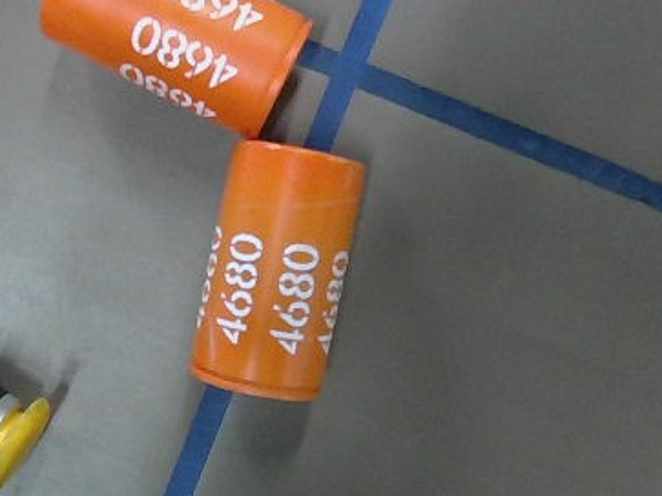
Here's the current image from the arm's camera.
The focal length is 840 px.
Tell me the distance between the camera and pixel [309, 166]. No need to be exact. Answer: About 27 cm
Is pixel [217, 316] farther from the camera than pixel [642, 451], or is it the other way around? Answer: Pixel [642, 451]
Compare the depth of pixel [268, 157] and pixel [511, 44]; which is closer to the camera? Answer: Pixel [268, 157]
what's the real distance pixel [511, 44] to pixel [309, 166]
No need to be exact. Answer: About 10 cm
In this picture, how far from the camera is pixel [216, 99]? No need to be exact. Answer: About 27 cm
So how far away from us is pixel [10, 358] in this picture? No need to be exact. Answer: About 30 cm
Kindly provide the distance between pixel [268, 157] and pixel [216, 99]. No need to be exact. Answer: About 3 cm
